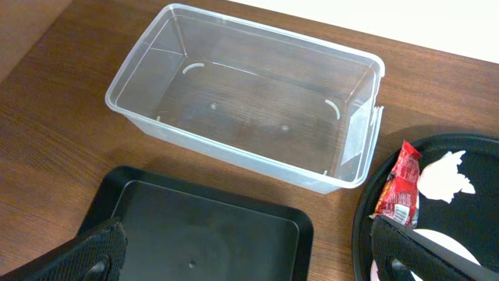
In the tool frame, what's the up-or-down component of the offset to the shallow black tray at x=208, y=234 from the tool axis?
down by 0.18 m
how far left or right do the fingers have to go to be in line with the shallow black tray at x=208, y=234
left by 0.05 m
Question for the scene: gripper goes 0.3 m ahead in its facing direction — is the shallow black tray at x=208, y=234 still beyond it? Write 1 for yes and 0 for no.
0
